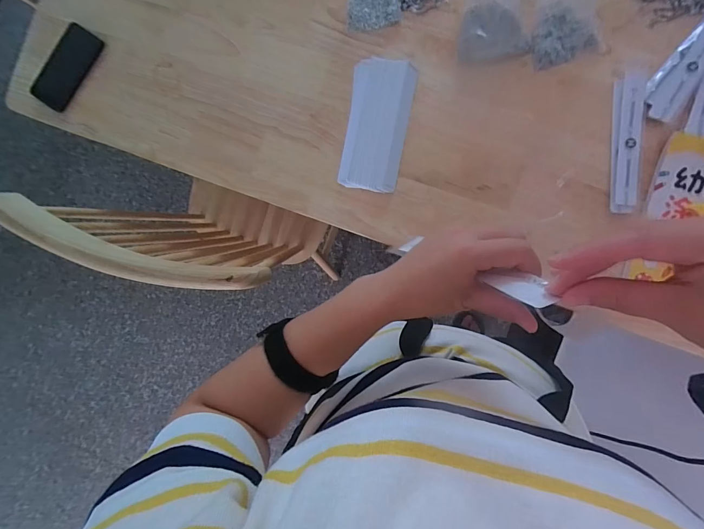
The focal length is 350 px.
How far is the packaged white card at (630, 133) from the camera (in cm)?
52.7
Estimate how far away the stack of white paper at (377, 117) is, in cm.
56.4
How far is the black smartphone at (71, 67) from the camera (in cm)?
62.1
